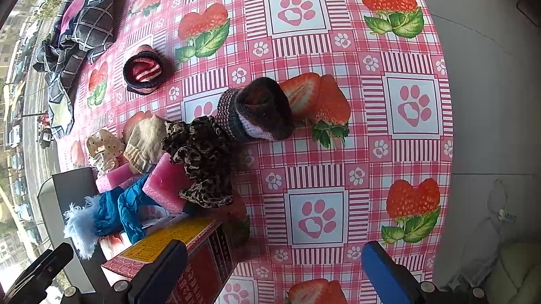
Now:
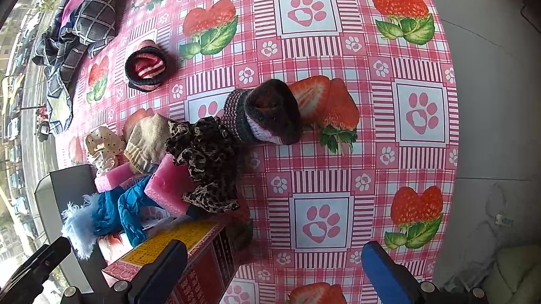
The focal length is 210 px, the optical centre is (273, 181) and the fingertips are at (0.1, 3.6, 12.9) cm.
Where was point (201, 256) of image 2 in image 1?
[197, 251]
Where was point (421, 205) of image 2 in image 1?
[417, 198]
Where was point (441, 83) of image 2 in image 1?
[432, 75]
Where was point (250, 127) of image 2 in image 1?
[242, 125]
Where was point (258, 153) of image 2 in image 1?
[252, 150]
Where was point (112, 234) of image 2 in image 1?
[112, 234]
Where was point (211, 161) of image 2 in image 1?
[206, 158]
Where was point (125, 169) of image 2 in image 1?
[125, 169]
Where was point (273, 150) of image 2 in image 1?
[266, 147]
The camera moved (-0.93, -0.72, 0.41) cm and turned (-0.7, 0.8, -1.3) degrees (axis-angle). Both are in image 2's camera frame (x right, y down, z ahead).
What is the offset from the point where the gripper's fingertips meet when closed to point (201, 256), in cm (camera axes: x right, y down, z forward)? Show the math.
Same point in image 1: (197, 251)
Lens distortion: small
Without the rotation = (197, 251) rotated by (0.7, -0.8, 1.3) degrees = (192, 247)
Parallax in x = 192 − 201 = -9 px, too small to triangulate
Depth ≈ 17.6 cm
Right of the camera ≈ -6.6 cm
Down from the camera ≈ 6.9 cm
From the fingertips = (right, down, depth) − fingertips = (-6.6, 6.9, 17.6) − (0.1, 3.6, 12.9) = (-6.7, 3.3, 4.7) cm
Would closing now pinch that exact spot? no
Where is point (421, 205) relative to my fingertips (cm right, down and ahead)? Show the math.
Same point in image 1: (417, 198)
Lens distortion: too large to triangulate
Depth ≈ 20.6 cm
Right of the camera ≈ 17.8 cm
Down from the camera ≈ 2.9 cm
From the fingertips = (right, down, depth) − fingertips = (17.8, 2.9, 20.6) − (0.1, 3.6, 12.9) = (17.7, -0.7, 7.7) cm
Would closing now pinch that exact spot? no
